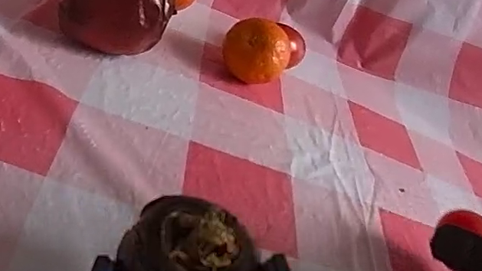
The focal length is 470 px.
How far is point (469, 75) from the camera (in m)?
0.37
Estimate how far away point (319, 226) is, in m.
0.22
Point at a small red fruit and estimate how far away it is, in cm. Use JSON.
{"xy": [469, 221], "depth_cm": 20.3}
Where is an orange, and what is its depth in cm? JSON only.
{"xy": [256, 48], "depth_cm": 26.7}
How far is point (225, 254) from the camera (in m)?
0.11
